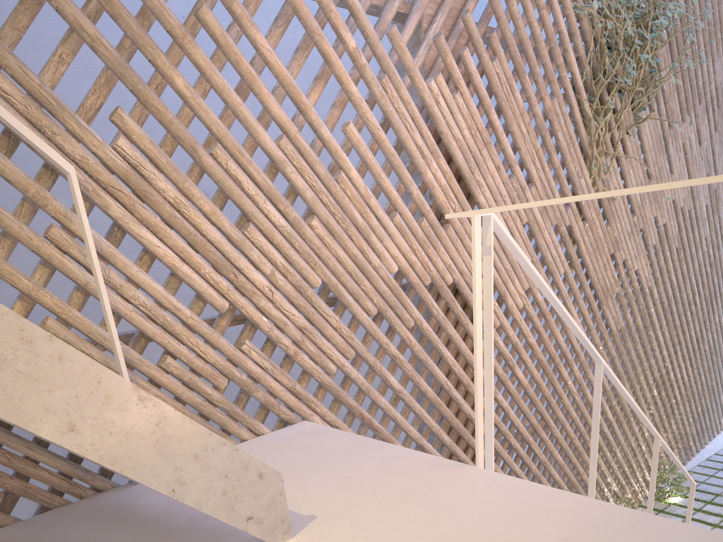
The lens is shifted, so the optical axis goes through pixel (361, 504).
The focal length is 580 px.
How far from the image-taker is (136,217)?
4.06ft

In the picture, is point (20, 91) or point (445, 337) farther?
point (445, 337)

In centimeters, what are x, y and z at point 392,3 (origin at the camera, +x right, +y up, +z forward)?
(9, 143, 165)

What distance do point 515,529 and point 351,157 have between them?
10.5ft

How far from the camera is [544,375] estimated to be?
2.78m

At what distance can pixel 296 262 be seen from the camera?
5.06ft

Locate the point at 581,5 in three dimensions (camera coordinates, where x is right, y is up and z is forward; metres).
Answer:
(0.83, 1.88, 2.19)

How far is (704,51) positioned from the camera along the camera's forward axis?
3.17 metres

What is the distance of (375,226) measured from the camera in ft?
5.63

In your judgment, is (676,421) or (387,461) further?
(676,421)

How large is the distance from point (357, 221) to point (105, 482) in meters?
1.01

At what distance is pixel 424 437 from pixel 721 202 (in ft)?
10.6

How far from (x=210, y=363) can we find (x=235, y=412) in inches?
5.5

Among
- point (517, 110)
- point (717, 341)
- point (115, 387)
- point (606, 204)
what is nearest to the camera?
point (115, 387)

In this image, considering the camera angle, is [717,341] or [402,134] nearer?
[402,134]

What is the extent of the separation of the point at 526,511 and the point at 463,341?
1.31m

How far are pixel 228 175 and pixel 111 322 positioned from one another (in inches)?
18.8

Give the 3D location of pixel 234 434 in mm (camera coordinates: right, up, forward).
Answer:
(-335, 184, 1526)

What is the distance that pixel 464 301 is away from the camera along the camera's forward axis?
88.4 inches

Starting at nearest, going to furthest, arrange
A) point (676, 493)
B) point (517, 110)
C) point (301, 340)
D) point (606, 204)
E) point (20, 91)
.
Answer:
point (20, 91)
point (301, 340)
point (517, 110)
point (606, 204)
point (676, 493)

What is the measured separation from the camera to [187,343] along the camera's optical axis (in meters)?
1.37

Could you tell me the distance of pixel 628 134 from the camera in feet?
8.86

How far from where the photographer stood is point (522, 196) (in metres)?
2.21
